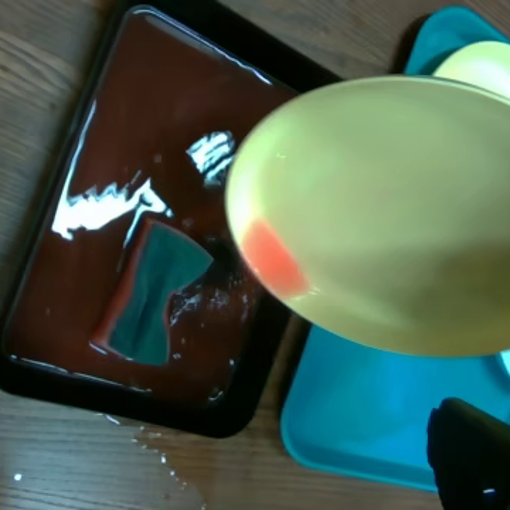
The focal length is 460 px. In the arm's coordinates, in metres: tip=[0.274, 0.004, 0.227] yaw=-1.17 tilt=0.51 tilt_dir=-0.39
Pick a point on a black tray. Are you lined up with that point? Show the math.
Black tray: at (37, 269)
Going straight down, the gripper lands at: (80, 269)
Gap right in the picture ≈ -0.028 m
Gap up in the picture ≈ 0.001 m
Picture right, in the arm's axes = (cos(yaw), sin(yaw)) = (cos(-1.17), sin(-1.17)) = (0.390, -0.921)
Picture up, in the arm's axes = (-sin(yaw), cos(yaw)) = (0.921, 0.390)
Move = gap right × picture right + gap up × picture up = -0.028 × (0.390, -0.921) + 0.001 × (0.921, 0.390) = (-0.010, 0.026) m
Target = tip + move = (0.274, 0.004) + (-0.010, 0.026) = (0.264, 0.030) m
Distance to move = √((-0.010)² + 0.026²) = 0.028 m
Lined up (within 0.02 m)? 0.028 ≥ 0.02, so no
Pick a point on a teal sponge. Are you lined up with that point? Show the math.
Teal sponge: at (153, 289)
Going straight down, the gripper lands at: (80, 269)
Gap right in the picture ≈ 0.050 m
Gap up in the picture ≈ -0.016 m
Picture right, in the arm's axes = (cos(yaw), sin(yaw)) = (cos(-1.17), sin(-1.17)) = (0.390, -0.921)
Picture up, in the arm's axes = (-sin(yaw), cos(yaw)) = (0.921, 0.390)
Move = gap right × picture right + gap up × picture up = 0.050 × (0.390, -0.921) + (-0.016) × (0.921, 0.390) = (0.005, -0.052) m
Target = tip + move = (0.274, 0.004) + (0.005, -0.052) = (0.279, -0.048) m
Distance to move = √(0.005² + (-0.052)²) = 0.052 m
Lined up (within 0.02 m)? 0.052 ≥ 0.02, so no
